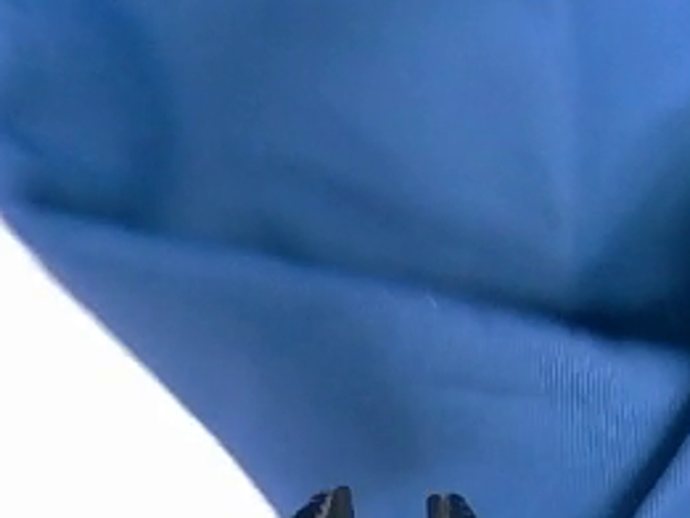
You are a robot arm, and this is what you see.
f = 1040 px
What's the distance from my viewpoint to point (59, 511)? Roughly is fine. about 19 centimetres
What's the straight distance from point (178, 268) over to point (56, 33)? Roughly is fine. about 4 centimetres
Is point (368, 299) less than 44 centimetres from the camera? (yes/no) yes
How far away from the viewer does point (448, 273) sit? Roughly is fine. about 18 centimetres
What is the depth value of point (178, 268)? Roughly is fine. about 17 centimetres
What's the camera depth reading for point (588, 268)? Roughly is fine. about 18 centimetres
